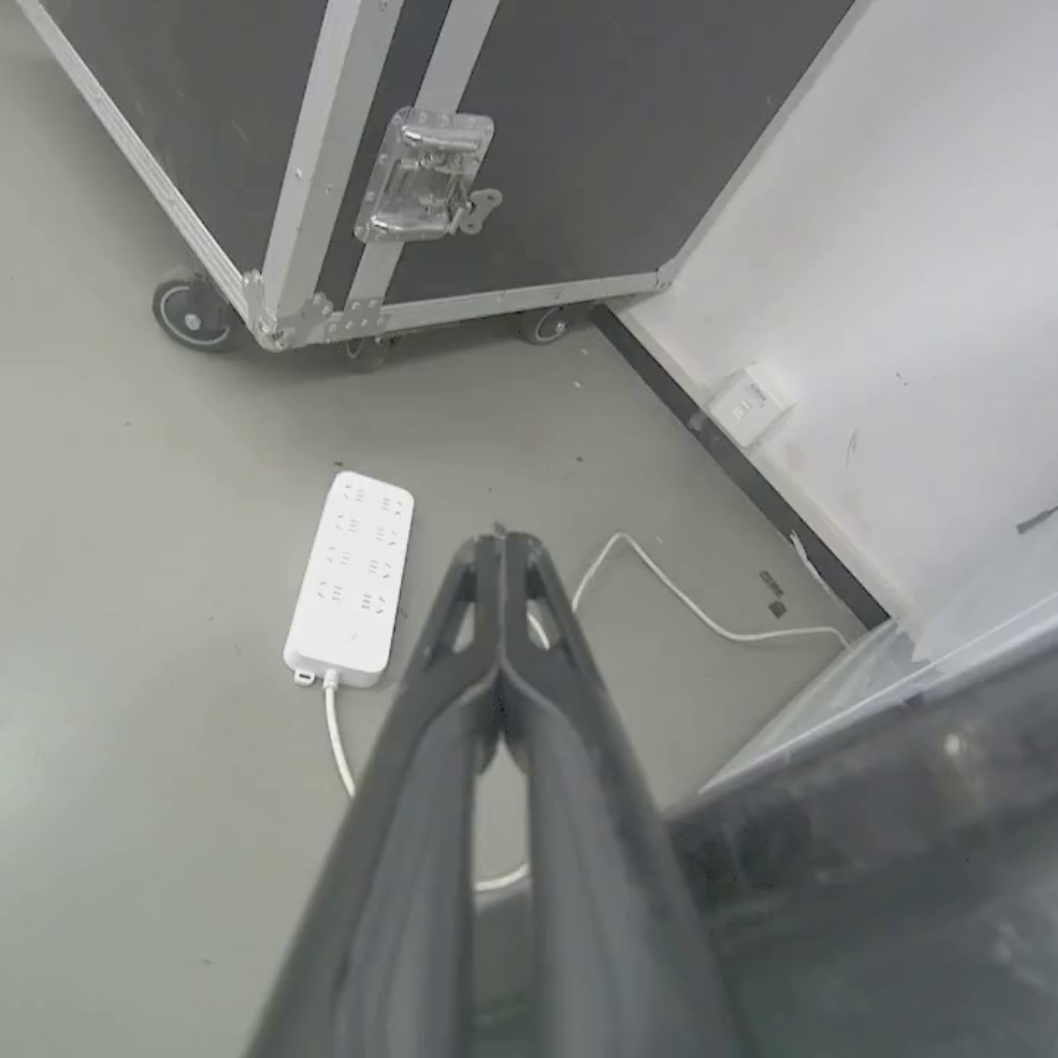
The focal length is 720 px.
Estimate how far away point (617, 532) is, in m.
1.01
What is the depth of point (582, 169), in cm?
85.6
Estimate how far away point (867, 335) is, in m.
1.08
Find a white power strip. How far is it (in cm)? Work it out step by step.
Pixel: (341, 634)
Endpoints: (305, 571), (399, 597)
Size in the image = √((399 − 305)² + (597 − 571)²) = 98 px
True size ≈ 9.9 cm
Depth = focal length × true size / size in the image = 720 × 9.9 / 98 = 72.7 cm
